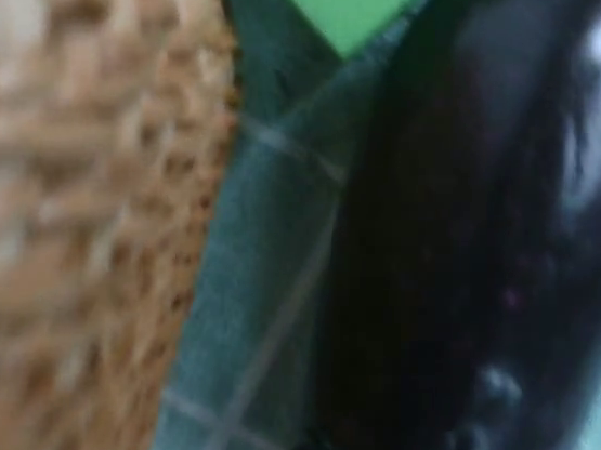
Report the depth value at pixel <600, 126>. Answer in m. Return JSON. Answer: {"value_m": 0.123}
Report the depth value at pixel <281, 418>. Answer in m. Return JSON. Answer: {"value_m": 0.166}
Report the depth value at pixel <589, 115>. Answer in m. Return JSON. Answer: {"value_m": 0.122}
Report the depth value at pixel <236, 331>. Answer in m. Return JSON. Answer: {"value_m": 0.164}
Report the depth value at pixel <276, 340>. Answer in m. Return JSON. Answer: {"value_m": 0.164}
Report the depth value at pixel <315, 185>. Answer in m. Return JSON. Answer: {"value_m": 0.160}
